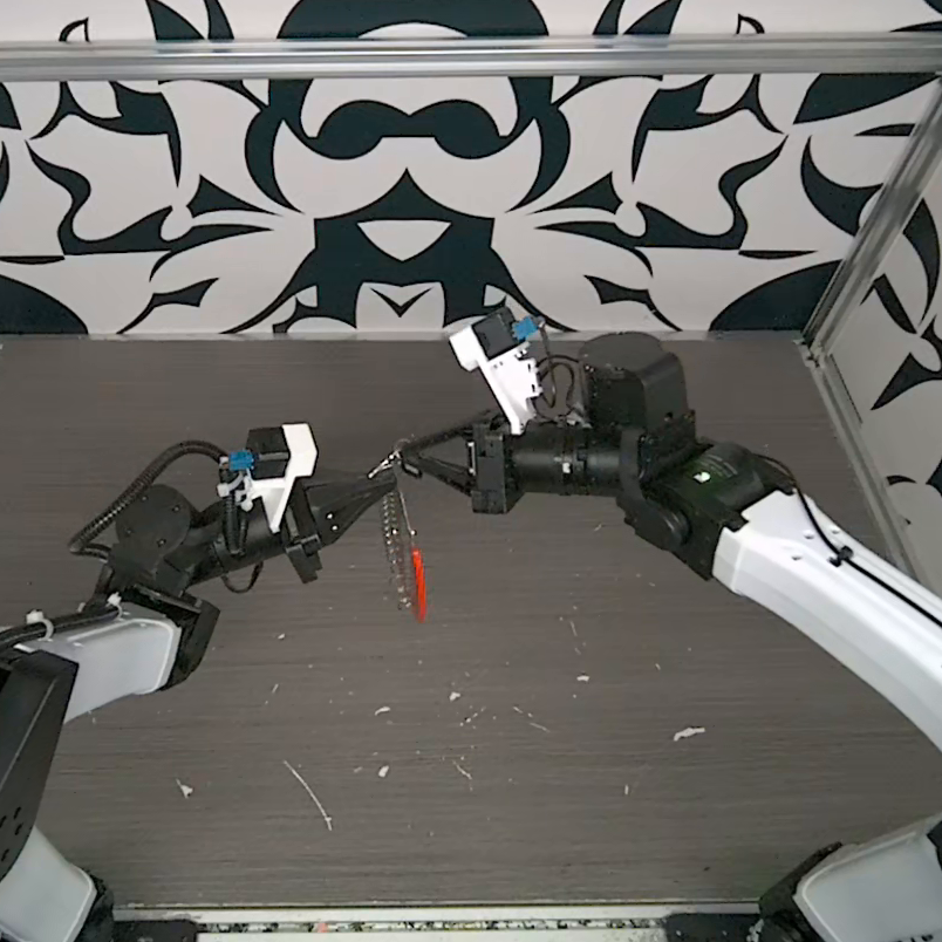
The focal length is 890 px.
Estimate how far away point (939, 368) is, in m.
1.041
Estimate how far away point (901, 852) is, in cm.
54.4
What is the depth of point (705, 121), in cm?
104.8
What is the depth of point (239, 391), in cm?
124.0
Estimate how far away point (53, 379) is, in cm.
124.1
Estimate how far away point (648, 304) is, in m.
1.260
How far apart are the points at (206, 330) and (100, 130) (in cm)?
32.1
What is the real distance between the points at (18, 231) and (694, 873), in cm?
106.1
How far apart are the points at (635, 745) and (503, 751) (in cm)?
13.2
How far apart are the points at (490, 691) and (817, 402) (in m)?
0.646
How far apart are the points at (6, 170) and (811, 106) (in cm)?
95.6
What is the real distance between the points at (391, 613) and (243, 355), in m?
0.467
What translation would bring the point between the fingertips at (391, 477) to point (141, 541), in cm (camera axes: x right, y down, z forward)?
-18.7, 4.2, -9.9
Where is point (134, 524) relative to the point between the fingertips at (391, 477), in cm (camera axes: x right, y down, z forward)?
-19.4, 3.0, -9.4
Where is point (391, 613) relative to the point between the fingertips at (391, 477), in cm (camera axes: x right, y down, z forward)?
0.7, 16.2, 22.5
